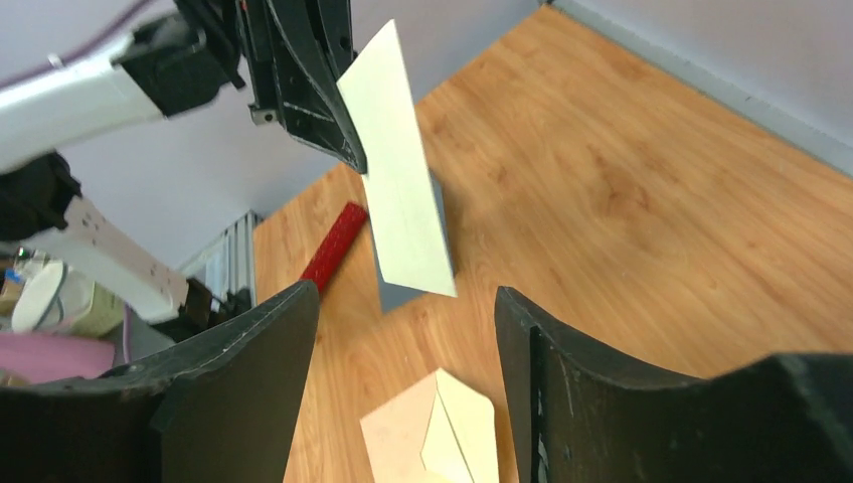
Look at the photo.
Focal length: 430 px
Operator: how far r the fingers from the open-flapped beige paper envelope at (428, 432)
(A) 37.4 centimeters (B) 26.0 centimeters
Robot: A
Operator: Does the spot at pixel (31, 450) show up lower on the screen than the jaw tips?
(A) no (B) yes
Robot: B
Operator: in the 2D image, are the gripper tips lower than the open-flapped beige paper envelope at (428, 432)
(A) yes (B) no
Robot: B
